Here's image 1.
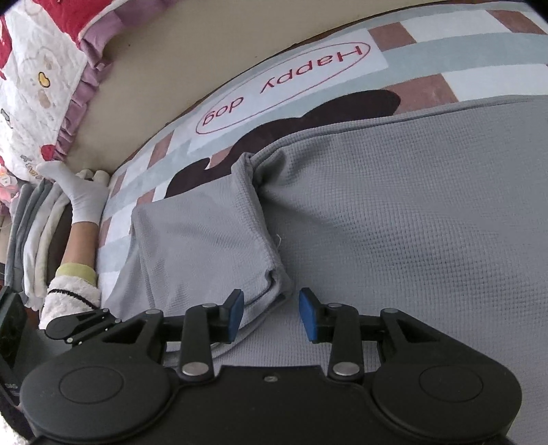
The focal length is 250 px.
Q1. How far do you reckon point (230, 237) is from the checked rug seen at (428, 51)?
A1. around 0.285 metres

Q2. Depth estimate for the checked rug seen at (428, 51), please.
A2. around 0.174 metres

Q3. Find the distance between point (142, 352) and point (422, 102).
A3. around 0.254 metres

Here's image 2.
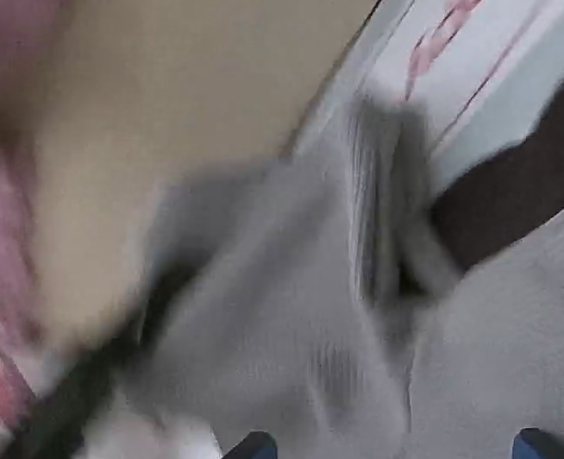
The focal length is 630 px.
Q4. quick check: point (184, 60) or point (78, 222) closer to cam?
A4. point (184, 60)

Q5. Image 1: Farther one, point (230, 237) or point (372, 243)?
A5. point (230, 237)

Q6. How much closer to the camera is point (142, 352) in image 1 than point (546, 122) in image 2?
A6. 0.151 metres

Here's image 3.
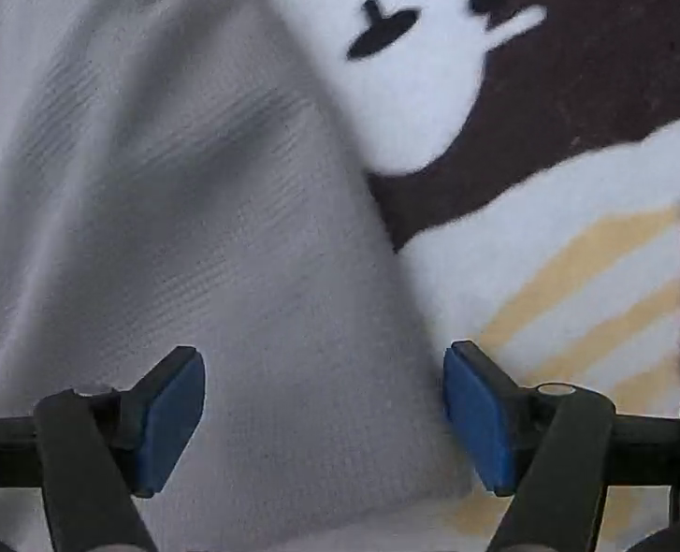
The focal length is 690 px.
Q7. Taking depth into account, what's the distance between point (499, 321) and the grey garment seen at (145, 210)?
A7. around 0.098 metres

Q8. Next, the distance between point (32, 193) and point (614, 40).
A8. around 0.171 metres

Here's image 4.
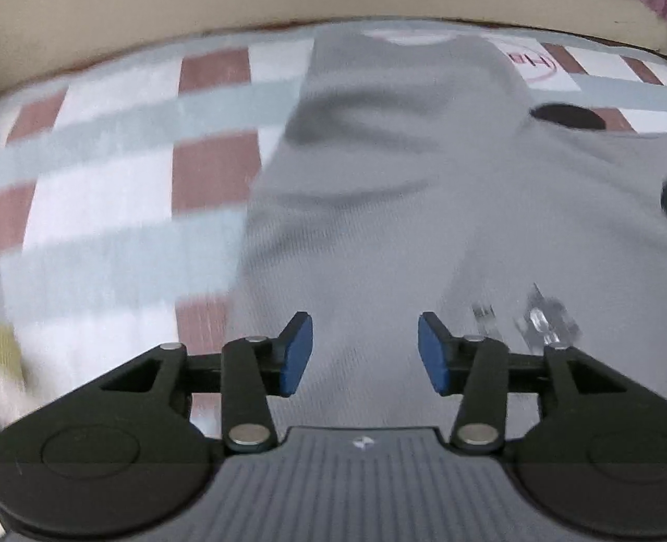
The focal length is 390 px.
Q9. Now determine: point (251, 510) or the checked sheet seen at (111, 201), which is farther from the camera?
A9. the checked sheet seen at (111, 201)

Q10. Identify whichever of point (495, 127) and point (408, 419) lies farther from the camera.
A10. point (495, 127)

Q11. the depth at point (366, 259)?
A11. around 0.232 metres

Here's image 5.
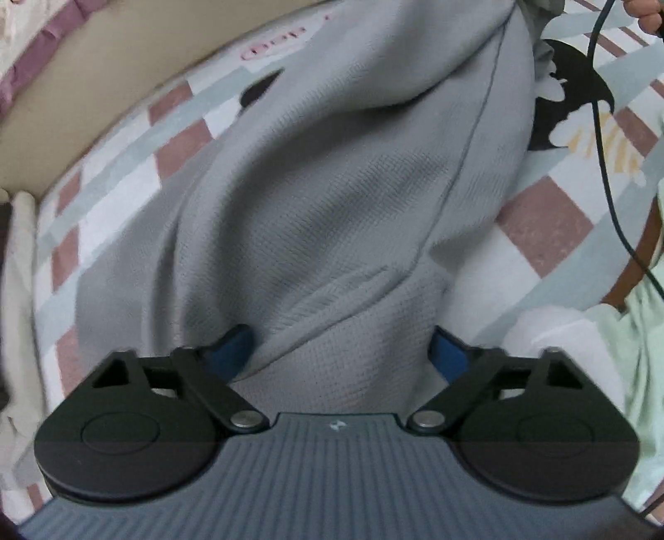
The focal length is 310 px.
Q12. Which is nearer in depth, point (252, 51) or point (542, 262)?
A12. point (542, 262)

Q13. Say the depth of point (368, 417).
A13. around 0.063 metres

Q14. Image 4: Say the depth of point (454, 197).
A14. around 0.257 metres

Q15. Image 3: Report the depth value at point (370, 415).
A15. around 0.162 metres

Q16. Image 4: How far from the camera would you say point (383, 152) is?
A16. around 0.271 metres

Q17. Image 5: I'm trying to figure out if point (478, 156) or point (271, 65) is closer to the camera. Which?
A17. point (478, 156)

